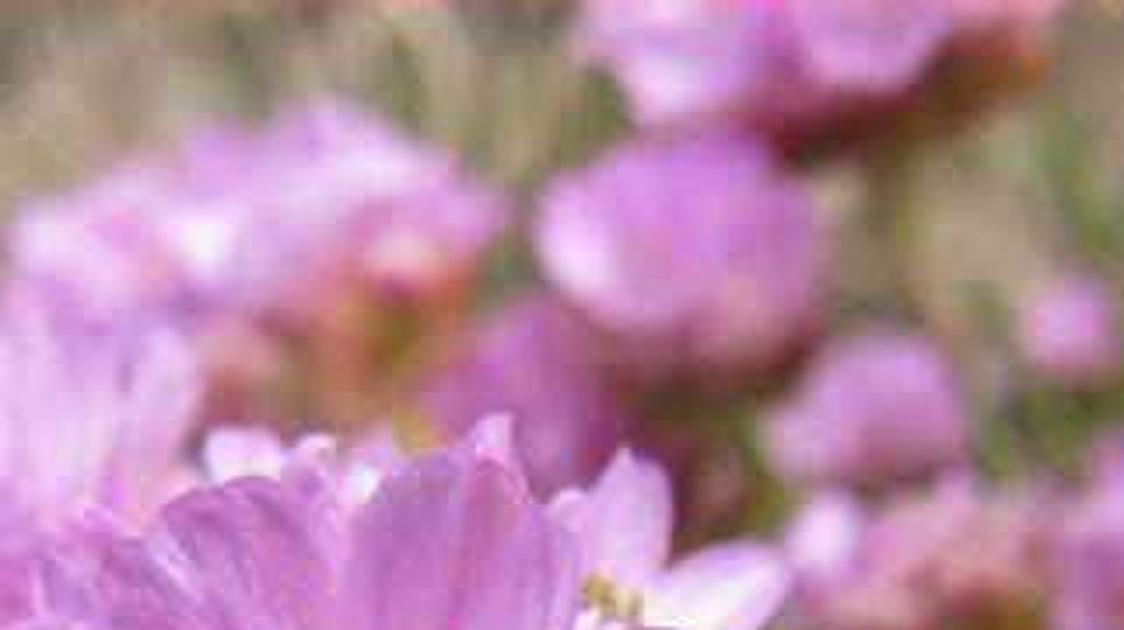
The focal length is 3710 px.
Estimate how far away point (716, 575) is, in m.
0.084
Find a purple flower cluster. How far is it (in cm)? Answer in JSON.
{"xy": [267, 257], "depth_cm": 14.2}
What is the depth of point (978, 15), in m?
0.141
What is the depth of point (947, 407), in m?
0.159
